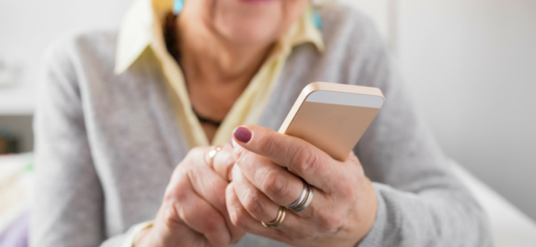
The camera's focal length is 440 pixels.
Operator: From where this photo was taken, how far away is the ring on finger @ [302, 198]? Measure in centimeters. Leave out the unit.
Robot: 34.4
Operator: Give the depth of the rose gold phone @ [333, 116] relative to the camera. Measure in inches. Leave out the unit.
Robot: 12.5
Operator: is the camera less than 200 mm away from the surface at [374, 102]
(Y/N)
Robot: N
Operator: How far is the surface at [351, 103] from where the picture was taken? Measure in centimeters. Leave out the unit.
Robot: 31.1
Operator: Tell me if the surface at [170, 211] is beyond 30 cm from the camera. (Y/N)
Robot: Y
